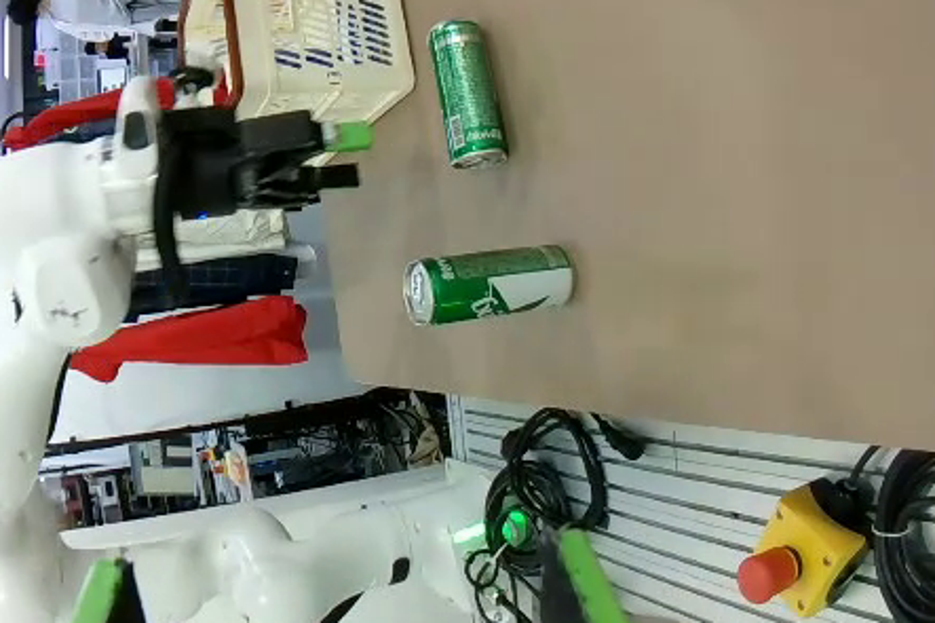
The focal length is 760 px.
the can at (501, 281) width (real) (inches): 2
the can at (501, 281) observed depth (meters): 0.57
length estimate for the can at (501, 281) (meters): 0.14
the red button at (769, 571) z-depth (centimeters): 48
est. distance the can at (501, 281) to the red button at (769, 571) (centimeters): 30
